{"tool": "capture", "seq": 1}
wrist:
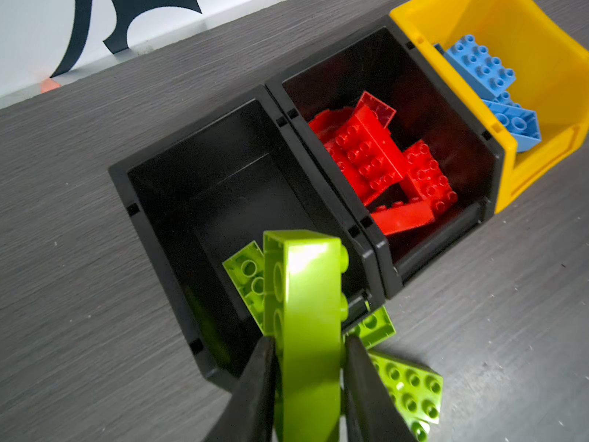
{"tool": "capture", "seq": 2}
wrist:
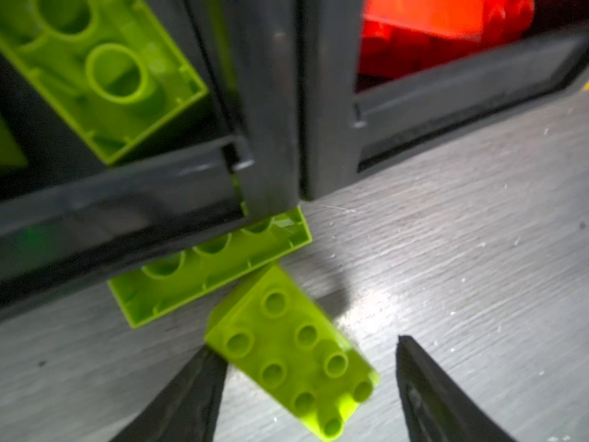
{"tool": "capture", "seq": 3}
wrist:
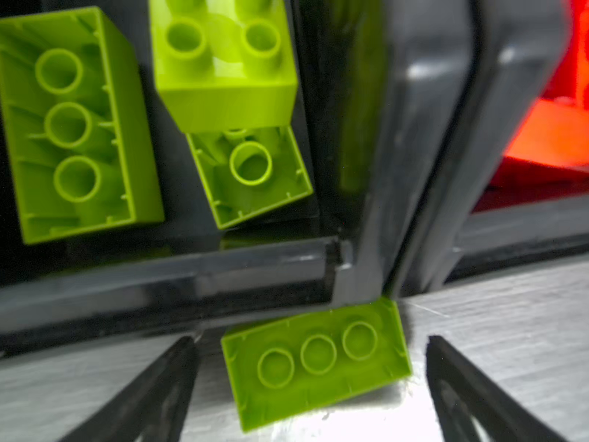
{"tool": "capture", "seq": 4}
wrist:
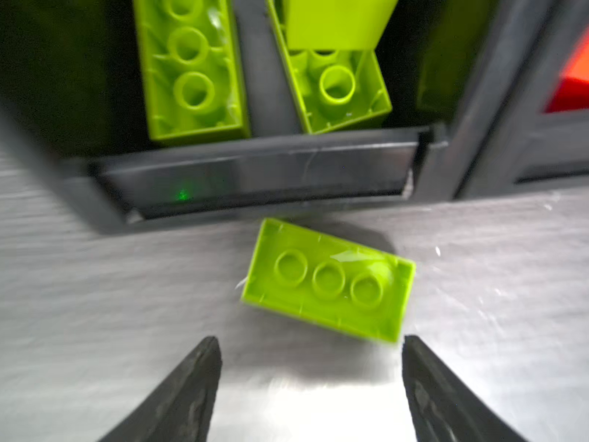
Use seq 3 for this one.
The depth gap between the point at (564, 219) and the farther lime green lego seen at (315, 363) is 3 centimeters.
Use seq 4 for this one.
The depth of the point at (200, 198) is 8 centimeters.
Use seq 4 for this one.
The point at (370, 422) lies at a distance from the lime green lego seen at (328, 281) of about 7 centimeters.
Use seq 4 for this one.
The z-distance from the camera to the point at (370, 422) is 11 centimeters.
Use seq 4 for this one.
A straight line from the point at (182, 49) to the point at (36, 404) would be 15 centimeters long.
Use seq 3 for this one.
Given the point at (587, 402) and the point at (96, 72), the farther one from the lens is the point at (587, 402).
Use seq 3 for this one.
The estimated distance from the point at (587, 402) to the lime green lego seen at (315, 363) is 13 centimeters.
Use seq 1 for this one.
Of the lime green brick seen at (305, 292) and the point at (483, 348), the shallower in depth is the lime green brick seen at (305, 292).
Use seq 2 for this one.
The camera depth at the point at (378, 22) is 7 centimeters.
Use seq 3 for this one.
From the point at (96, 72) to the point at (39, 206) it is 4 centimeters.
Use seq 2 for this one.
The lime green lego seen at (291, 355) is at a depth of 9 centimeters.
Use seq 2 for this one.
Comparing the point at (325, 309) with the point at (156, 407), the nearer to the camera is the point at (156, 407).
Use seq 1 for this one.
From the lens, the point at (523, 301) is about 22 centimeters away.
